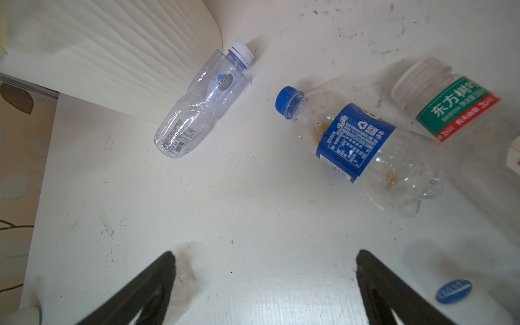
How far are the gripper fingertips from the Pocari Sweat bottle at 219,83?
roughly 21.6 cm
How far are the gripper fingertips from the blue-capped bottle at 385,157?
roughly 11.3 cm
